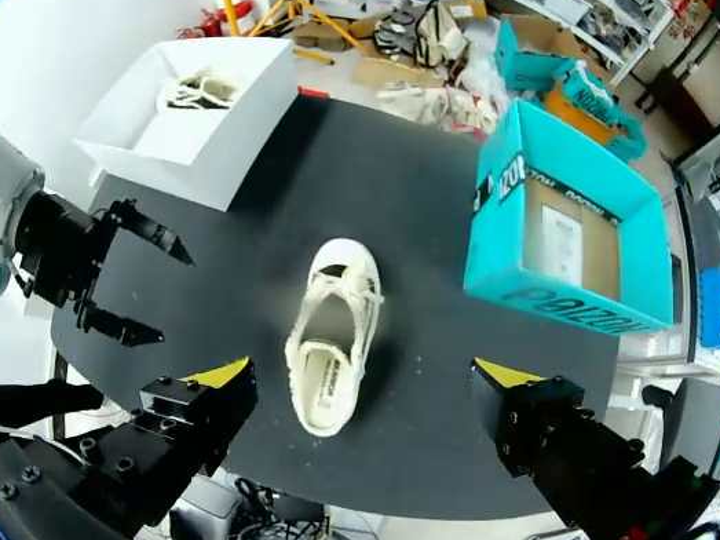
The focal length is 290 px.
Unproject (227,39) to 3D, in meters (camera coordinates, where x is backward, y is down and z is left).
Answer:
(-0.373, -0.427, 0.250)

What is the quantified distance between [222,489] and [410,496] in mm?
947

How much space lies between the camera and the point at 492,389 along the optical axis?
8.6 centimetres

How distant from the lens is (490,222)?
1.234 feet

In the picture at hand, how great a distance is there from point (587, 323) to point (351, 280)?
41.2cm

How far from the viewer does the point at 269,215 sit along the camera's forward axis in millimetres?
440

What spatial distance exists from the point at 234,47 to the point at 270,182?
0.29 meters

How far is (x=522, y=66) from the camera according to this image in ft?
3.55

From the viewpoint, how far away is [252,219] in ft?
1.43

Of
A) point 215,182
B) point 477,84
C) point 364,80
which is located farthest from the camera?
point 364,80

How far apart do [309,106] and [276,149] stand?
0.394 ft

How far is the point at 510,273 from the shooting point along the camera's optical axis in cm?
30.1

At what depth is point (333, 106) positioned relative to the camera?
1.655 feet

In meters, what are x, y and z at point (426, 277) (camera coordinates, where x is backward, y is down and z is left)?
(-0.429, 0.011, -0.099)

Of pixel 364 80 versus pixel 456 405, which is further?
pixel 364 80

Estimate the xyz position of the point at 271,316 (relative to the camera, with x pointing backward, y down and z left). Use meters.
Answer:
(-0.402, 0.066, 0.127)

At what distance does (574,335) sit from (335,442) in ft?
1.47

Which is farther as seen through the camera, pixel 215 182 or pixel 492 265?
pixel 215 182

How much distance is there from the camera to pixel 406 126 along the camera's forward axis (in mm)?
501

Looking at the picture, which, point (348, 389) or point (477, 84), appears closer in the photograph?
point (348, 389)

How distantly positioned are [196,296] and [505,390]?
440 millimetres

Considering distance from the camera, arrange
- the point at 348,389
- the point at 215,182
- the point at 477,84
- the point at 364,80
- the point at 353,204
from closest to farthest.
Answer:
the point at 348,389 < the point at 215,182 < the point at 353,204 < the point at 477,84 < the point at 364,80

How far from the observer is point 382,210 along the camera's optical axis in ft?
1.49
